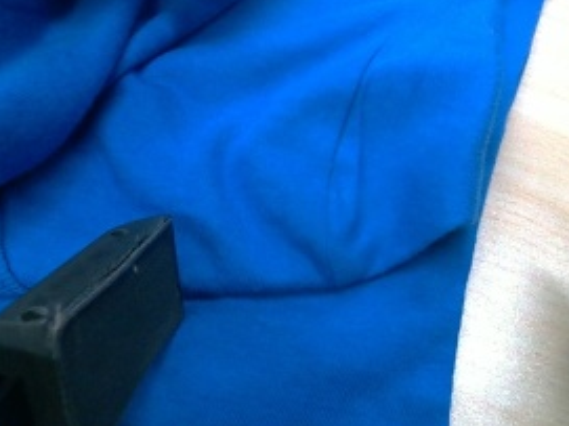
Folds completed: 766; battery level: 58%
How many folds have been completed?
766 folds have been completed.
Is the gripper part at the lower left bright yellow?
No, the gripper part at the lower left is black or very dark.
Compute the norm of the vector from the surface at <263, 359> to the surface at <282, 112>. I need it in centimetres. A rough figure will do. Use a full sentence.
The straight-line distance between the surface at <263, 359> and the surface at <282, 112> is 5 cm.
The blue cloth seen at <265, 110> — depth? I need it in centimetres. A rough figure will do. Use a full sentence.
The photo places the blue cloth seen at <265, 110> at a depth of 11 cm.
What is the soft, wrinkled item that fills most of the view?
It is a piece of blue fabric, possibly a garment such as a T-shirt.
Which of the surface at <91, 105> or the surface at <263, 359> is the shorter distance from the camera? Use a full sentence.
Comparing the surface at <91, 105> with the surface at <263, 359>, the nearer to the camera is the surface at <263, 359>.
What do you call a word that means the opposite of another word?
An antonym
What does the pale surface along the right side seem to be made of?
It seems to be made of light-coloured wood, or something with a wood-grain finish.
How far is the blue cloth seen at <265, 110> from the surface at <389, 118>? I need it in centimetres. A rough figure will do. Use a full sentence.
The Euclidean distance from the blue cloth seen at <265, 110> to the surface at <389, 118> measures 3 cm.
